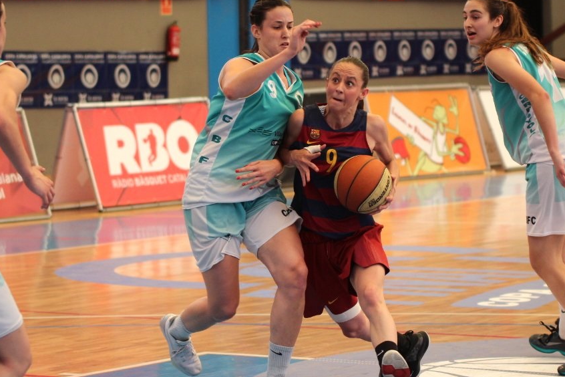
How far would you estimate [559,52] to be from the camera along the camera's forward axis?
24512 mm

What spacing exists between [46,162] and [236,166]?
12.7 m

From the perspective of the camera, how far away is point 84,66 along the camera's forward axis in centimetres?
1813

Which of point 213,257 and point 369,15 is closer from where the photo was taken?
point 213,257

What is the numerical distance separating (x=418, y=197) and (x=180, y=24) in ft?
17.8

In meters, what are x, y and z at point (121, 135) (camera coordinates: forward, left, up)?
(15.81, 2.04, 0.67)

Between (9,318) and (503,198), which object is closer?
(9,318)

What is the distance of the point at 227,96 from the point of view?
5630 mm

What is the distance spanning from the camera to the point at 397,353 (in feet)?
16.9

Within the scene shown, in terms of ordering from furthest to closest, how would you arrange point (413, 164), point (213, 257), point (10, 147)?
point (413, 164)
point (213, 257)
point (10, 147)

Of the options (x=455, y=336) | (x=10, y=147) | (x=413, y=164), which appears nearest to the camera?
(x=10, y=147)

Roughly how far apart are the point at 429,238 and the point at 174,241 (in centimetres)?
251

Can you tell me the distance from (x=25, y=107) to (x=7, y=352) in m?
13.3

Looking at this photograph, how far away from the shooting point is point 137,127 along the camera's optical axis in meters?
16.0

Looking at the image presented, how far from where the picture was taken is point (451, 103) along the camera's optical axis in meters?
19.4

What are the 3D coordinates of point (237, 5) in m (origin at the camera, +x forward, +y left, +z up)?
(19.86, 0.72, 2.92)

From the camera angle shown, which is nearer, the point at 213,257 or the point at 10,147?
the point at 10,147

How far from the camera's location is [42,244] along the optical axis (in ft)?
40.8

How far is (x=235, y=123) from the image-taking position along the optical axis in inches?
226

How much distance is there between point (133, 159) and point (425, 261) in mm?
6152

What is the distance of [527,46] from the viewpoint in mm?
6200

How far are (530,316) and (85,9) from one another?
11.6 m

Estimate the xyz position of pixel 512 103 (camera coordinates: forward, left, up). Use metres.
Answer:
(6.26, -1.16, 0.42)
